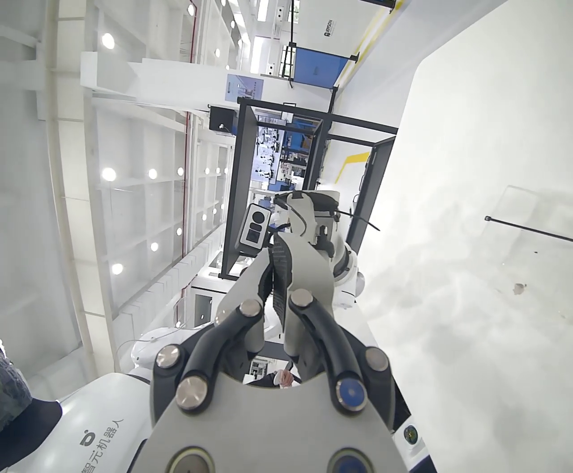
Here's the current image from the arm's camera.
Could you check if the point at [128, 103] is closer to the camera than 5 m? Answer yes or no.
Answer: yes
depth check: the point at [130, 169] beyond the point at [392, 79]? Answer yes or no.
Answer: yes
The point at [300, 222] or the point at [403, 432]: which one is farther away from the camera?
Answer: the point at [403, 432]
what depth is the point at [504, 326] at
Measure in meters.
Answer: around 0.21 m
From where this photo was taken, how far away is the point at [195, 188] in meters?
Answer: around 4.76 m
